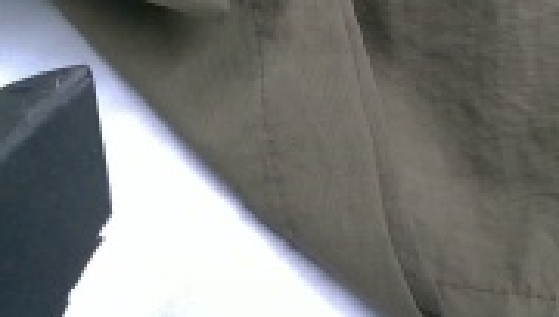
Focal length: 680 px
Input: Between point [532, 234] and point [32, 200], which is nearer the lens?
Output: point [32, 200]
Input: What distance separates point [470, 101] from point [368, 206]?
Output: about 35 millimeters
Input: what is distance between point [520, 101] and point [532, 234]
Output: about 28 millimeters
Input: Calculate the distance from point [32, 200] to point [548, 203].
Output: about 98 millimeters
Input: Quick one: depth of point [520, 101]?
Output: about 138 millimeters
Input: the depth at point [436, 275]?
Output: about 133 millimeters
